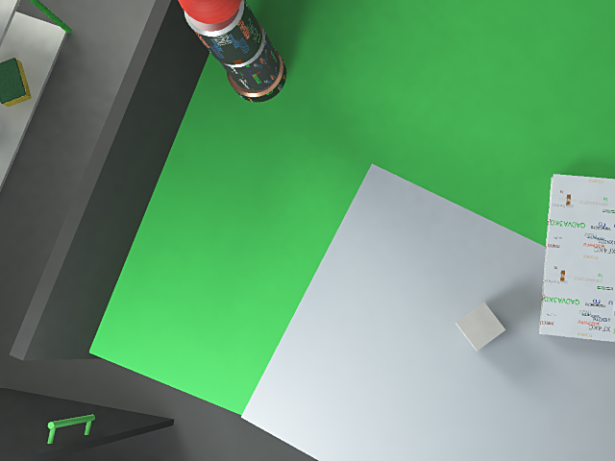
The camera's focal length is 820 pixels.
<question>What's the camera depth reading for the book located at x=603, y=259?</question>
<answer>roughly 109.8 cm</answer>
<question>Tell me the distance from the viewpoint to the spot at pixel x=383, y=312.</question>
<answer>roughly 115.8 cm</answer>
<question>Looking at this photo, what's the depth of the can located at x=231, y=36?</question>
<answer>roughly 100.3 cm</answer>
